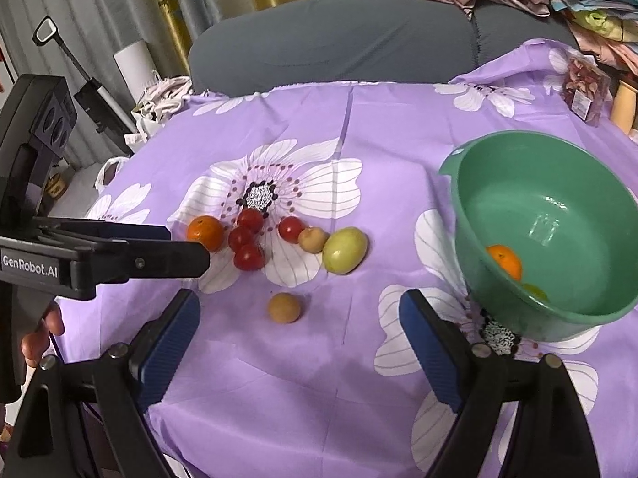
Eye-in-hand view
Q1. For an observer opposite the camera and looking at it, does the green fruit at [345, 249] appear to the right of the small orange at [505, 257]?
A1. yes

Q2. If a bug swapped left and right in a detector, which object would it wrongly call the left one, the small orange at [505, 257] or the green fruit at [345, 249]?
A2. the small orange

